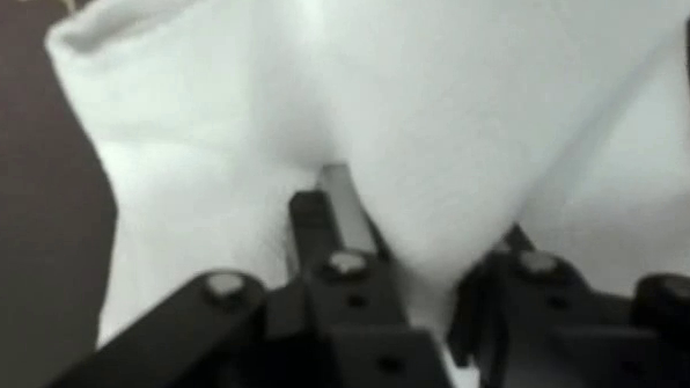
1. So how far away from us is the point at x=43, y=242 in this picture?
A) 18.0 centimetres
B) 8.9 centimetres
A)
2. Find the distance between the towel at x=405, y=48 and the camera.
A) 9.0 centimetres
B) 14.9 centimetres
B)
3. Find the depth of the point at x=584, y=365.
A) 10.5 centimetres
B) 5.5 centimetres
A)
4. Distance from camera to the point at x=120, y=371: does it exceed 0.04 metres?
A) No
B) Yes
B)
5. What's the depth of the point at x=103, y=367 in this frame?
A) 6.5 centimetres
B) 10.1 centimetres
B)
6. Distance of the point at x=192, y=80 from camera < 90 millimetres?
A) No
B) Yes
A)
